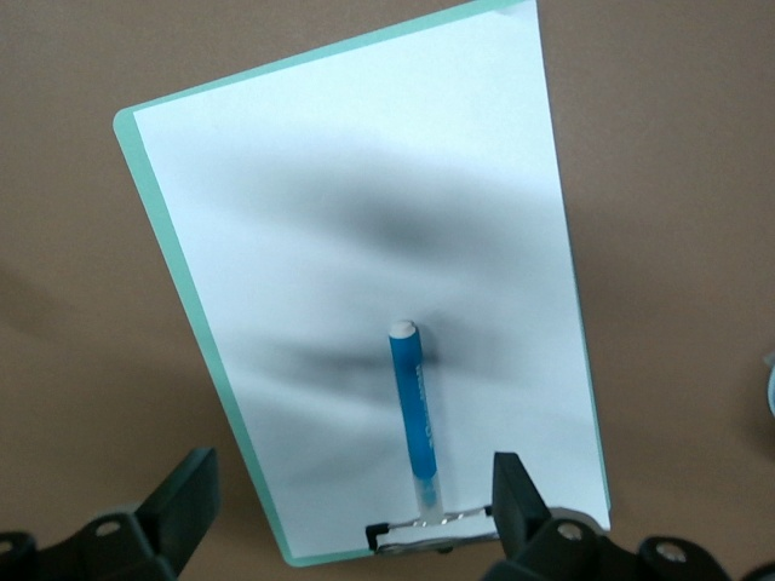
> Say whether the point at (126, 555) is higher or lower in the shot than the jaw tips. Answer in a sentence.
The point at (126, 555) is lower in the shot.
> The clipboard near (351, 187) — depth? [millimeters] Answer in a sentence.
Its depth is about 249 mm.
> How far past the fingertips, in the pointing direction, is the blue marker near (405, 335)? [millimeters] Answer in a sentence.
It's 99 mm.
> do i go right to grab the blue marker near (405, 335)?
Yes.
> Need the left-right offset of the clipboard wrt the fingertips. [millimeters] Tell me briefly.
About 9 mm to the left.
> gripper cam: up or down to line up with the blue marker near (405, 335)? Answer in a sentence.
Go up to aim at the blue marker near (405, 335).
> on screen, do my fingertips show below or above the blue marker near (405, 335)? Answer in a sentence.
In the image, the fingertips are below the blue marker near (405, 335).
